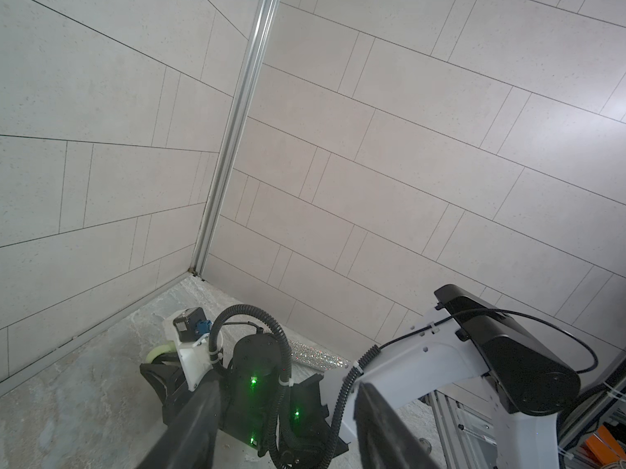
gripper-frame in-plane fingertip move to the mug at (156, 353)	left: 198 mm, down: 248 mm
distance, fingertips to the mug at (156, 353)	394 mm
